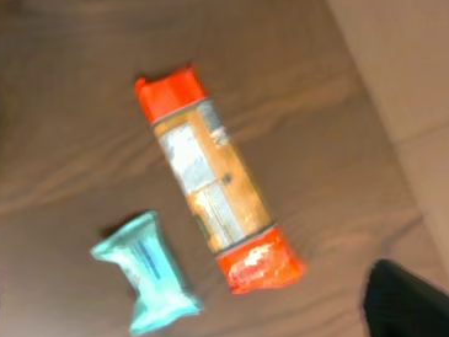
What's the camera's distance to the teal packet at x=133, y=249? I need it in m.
0.453 m

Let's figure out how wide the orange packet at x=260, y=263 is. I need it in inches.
3.4 in

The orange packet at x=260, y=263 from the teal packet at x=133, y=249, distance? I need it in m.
0.153 m

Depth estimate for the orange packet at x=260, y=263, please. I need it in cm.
47.9 cm

